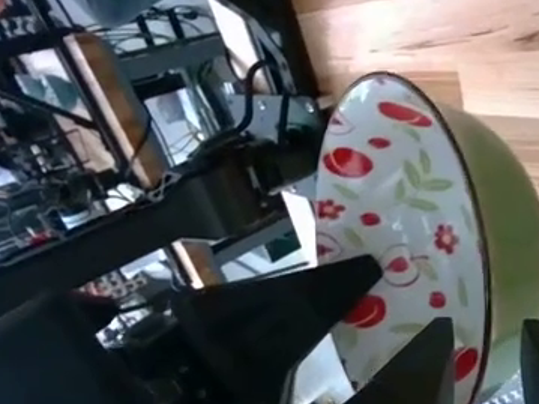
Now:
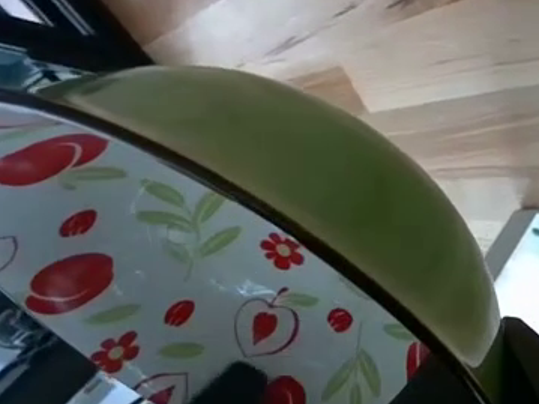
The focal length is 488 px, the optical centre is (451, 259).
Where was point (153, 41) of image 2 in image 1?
[311, 12]
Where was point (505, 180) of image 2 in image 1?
out of view
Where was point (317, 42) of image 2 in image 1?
[448, 50]
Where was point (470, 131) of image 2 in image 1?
out of view
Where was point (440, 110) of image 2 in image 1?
[522, 124]
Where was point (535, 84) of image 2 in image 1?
out of view
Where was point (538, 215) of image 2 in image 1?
out of view
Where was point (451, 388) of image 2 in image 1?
on the gripper
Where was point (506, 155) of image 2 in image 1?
out of view
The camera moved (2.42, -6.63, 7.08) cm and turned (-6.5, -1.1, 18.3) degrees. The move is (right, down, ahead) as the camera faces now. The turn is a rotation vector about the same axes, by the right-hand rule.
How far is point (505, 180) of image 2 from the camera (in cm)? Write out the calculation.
Match in image 1: out of view, so can't triangulate
Depth by eye: about 27.9 cm
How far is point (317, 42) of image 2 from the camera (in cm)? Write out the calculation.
Match in image 1: (448, 50)
Lens distortion: small
Without the rotation = (448, 50) rotated by (6.5, 1.1, -18.3) degrees = (379, -7)
Disparity in x = 379 - 317 = 62 px
Pixels from centre = 379 - 451 = -72 px
Depth = (focal length * move right - pixels from centre * move ahead) / disparity = (488 * 2.42 - (-72) * 7.08) / 62 = (1180.96 - (-509.76)) / 62 = 1690.72 / 62 = 27.3 cm
